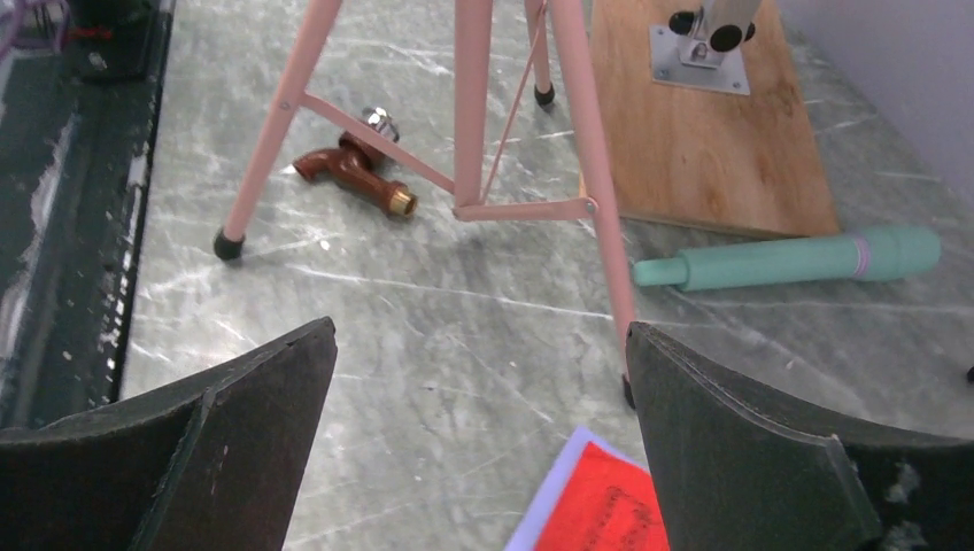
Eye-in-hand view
How far ahead of your fingertips is the wooden board at pixel 718,169, counting only the way the gripper faces?
27.5 cm.
How far sideways must you move the gripper to be aligned with the wooden board at pixel 718,169?
Right by 20.3 cm.
